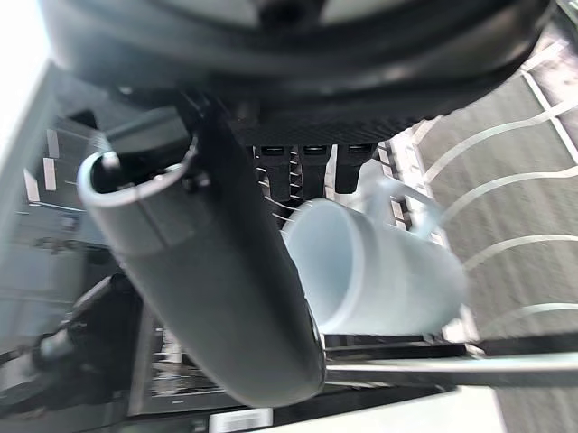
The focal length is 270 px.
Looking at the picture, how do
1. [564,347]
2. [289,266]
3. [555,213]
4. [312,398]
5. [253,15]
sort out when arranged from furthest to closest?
[555,213], [312,398], [564,347], [289,266], [253,15]

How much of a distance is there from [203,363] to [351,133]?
7.0cm

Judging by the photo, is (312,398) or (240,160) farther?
(312,398)

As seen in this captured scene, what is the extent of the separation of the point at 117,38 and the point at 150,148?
0.054 feet

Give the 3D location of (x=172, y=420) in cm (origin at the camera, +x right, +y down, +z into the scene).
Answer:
(-10.0, 16.5, 22.4)

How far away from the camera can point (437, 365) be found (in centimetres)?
13.2

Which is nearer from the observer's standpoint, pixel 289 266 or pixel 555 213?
pixel 289 266

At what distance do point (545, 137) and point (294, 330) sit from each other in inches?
28.17

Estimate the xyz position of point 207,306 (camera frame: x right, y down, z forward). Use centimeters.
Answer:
(-1.7, 1.7, 5.5)

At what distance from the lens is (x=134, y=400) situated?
21.5 centimetres

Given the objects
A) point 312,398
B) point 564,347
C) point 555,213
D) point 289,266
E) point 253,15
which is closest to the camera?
point 253,15

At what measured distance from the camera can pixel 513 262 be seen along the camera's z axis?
53.4cm

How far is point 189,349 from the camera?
0.061 metres

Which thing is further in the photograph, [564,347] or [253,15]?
[564,347]

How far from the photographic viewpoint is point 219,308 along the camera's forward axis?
5.6cm

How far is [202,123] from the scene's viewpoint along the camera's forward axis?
0.159 ft

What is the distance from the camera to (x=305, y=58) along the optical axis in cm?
4.3

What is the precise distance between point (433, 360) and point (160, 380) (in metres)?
0.214

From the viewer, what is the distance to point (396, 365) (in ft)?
0.498

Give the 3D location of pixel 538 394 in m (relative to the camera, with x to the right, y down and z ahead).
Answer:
(0.412, 0.291, 0.445)

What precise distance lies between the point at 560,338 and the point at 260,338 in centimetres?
13.7

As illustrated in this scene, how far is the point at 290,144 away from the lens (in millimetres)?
85

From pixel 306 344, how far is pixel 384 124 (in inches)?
2.42
